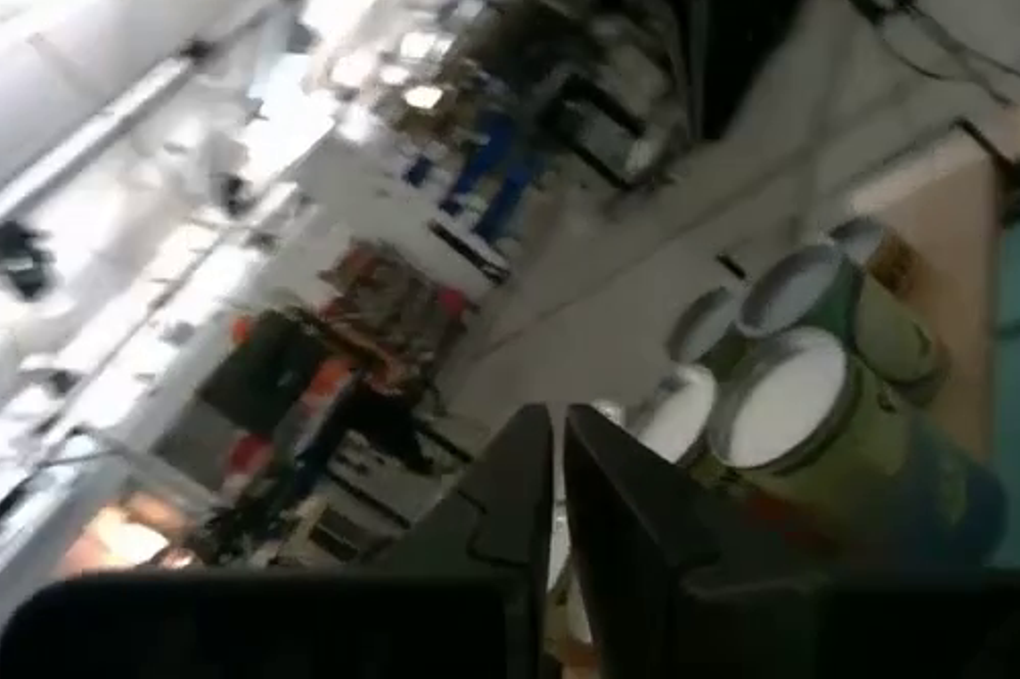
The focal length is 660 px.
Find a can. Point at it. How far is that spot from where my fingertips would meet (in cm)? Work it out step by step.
Where the fingertips would meet: at (557, 432), depth ≈ 11.0 cm
Can: at (820, 434), depth ≈ 23.7 cm
Ahead = object depth - fingertip depth = 23.7 - 11.0 = 12.7 cm
Right of the fingertips ≈ 10.7 cm
Down from the fingertips ≈ 2.3 cm
Total distance = √(ahead² + right² + down²) = √(12.7² + 10.7² + 2.3²) = 16.8 cm
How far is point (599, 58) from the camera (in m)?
4.313
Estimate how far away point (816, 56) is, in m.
3.405
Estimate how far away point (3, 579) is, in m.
3.741
